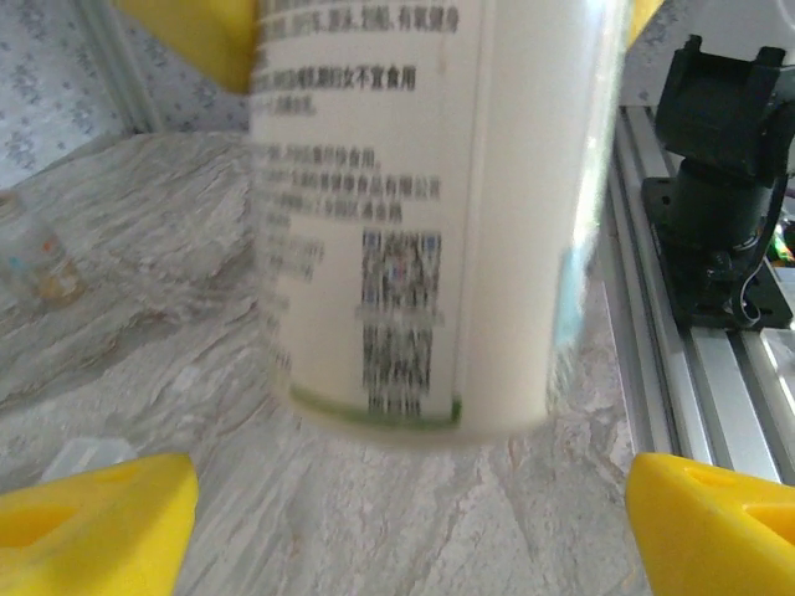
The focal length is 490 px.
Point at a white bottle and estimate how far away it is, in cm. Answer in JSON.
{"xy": [431, 133], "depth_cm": 5.0}
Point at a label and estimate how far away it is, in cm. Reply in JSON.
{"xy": [363, 99], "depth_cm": 5.0}
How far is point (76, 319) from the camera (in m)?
0.399
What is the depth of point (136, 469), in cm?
8.2
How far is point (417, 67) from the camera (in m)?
0.048
